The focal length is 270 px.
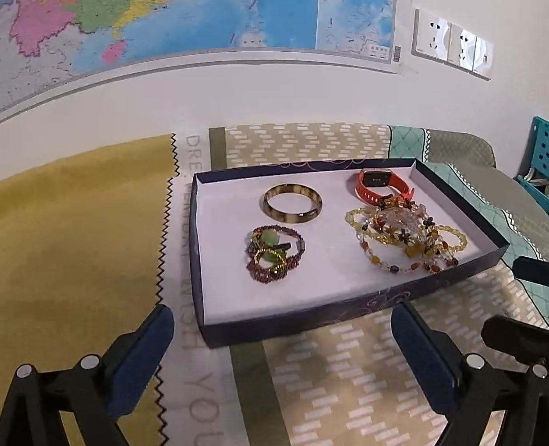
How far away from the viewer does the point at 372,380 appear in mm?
143

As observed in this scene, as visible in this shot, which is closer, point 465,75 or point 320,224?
point 320,224

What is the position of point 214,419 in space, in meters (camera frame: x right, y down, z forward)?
(-0.036, 0.114, 0.123)

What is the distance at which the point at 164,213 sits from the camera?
274mm

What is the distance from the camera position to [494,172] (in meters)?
0.39

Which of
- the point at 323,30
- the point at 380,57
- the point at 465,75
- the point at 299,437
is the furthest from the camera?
the point at 465,75

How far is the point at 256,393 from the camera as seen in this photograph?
0.455 feet

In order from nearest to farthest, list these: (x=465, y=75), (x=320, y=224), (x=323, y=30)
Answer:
(x=320, y=224) < (x=323, y=30) < (x=465, y=75)

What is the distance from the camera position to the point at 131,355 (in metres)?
0.07

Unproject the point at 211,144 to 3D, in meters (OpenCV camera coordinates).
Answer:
(-0.087, -0.108, 0.353)

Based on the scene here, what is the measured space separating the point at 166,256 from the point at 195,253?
5.0 cm

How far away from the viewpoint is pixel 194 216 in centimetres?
23.3

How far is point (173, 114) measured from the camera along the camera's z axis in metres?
0.34

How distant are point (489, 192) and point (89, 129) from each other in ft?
2.06

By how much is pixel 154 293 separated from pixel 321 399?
0.14 meters

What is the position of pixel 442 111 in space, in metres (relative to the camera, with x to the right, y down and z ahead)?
(0.333, -0.225, 0.428)

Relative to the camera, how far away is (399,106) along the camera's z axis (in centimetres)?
40.6

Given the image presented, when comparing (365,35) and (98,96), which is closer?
(98,96)

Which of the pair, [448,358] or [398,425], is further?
[398,425]

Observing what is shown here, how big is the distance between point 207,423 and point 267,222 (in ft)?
0.61

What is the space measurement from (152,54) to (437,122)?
51.2 centimetres

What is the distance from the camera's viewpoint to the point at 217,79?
323mm

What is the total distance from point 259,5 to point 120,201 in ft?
1.02
